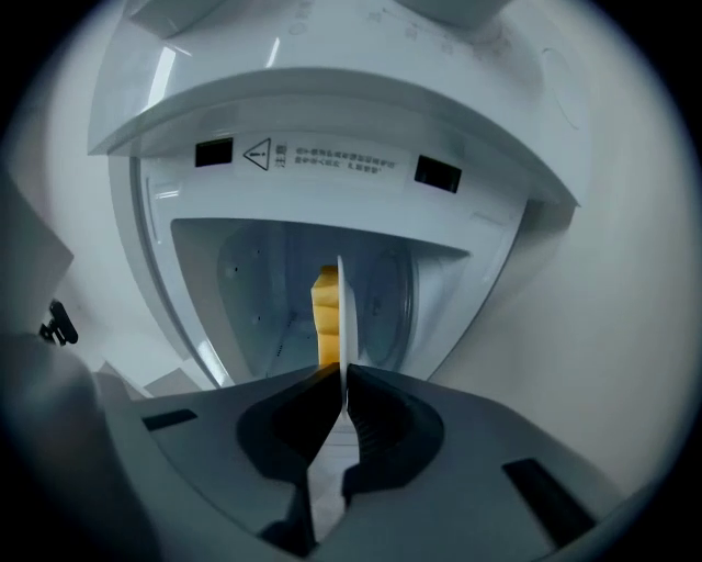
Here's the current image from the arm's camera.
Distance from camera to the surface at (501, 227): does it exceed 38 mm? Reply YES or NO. YES
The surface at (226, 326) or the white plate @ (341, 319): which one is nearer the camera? the white plate @ (341, 319)
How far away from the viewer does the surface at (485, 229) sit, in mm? about 74 mm
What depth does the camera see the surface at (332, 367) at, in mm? about 100 mm
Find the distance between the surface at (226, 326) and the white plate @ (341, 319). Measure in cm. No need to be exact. about 13 cm
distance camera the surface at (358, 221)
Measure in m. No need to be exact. about 0.07 m
